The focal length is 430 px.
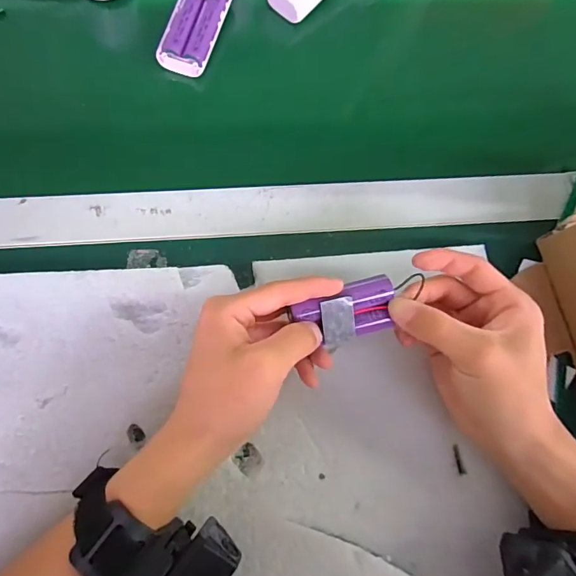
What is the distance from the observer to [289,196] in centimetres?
34.5

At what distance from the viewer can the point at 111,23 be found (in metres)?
0.401

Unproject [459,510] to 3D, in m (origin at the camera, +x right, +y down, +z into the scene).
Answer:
(0.110, 0.145, 0.311)

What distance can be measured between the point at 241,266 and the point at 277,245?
0.113ft

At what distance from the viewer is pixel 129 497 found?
0.724 ft

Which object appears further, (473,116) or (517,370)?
(473,116)

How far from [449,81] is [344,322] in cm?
34.4

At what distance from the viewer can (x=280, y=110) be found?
47.7cm

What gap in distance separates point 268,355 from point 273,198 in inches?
6.18

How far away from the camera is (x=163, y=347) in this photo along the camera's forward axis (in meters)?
0.297

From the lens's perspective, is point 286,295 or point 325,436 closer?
point 286,295

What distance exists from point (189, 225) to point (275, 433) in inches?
6.53

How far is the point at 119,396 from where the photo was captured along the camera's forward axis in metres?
0.285

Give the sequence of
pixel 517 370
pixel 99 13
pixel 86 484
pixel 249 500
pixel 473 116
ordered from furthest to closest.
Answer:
pixel 473 116
pixel 99 13
pixel 249 500
pixel 517 370
pixel 86 484

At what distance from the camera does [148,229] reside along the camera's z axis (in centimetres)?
32.3

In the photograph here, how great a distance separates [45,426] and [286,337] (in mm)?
175

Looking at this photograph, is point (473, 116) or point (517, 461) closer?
point (517, 461)

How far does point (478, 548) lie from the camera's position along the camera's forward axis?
30.6 cm

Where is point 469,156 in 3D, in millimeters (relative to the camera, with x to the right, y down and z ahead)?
(180, -135, 459)

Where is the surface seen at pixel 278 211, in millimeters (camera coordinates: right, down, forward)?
(-10, -62, 342)

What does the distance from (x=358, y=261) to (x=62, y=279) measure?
219mm

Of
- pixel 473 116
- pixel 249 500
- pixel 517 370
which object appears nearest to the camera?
pixel 517 370

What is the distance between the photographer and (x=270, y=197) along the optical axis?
0.343 metres
